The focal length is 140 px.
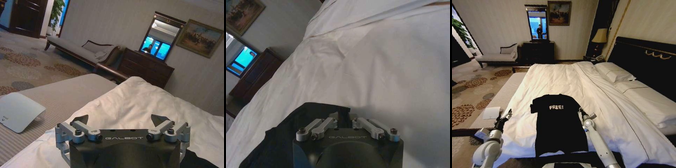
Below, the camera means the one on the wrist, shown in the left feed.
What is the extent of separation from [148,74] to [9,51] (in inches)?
108.48

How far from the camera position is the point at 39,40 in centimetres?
406.4

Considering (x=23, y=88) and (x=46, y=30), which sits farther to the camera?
(x=46, y=30)

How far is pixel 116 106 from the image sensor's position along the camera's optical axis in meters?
0.686

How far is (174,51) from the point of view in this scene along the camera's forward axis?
3.275m

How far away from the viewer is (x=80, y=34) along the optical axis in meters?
3.869

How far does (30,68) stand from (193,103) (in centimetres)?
356.4

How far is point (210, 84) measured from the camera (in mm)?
3177

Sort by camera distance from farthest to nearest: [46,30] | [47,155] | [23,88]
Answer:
[46,30] > [23,88] > [47,155]

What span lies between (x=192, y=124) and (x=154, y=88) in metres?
0.560

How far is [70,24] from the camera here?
389.5 centimetres

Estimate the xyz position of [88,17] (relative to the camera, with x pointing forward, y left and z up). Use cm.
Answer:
(371.3, 64.2, 184.3)

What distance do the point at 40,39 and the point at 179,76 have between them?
419.2 centimetres

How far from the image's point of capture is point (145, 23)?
334.2 centimetres

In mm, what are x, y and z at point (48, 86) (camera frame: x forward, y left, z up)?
(1017, 471, -5)

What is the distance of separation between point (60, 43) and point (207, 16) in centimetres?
337.3

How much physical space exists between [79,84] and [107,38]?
8.941ft

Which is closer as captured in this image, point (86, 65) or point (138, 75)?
point (138, 75)

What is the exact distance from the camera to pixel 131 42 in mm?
3525

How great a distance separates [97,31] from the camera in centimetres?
371.9

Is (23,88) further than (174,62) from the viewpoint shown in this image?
No

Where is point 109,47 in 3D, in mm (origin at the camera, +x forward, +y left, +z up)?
(3172, 72, 876)

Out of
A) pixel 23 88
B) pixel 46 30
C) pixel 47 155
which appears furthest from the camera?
pixel 46 30
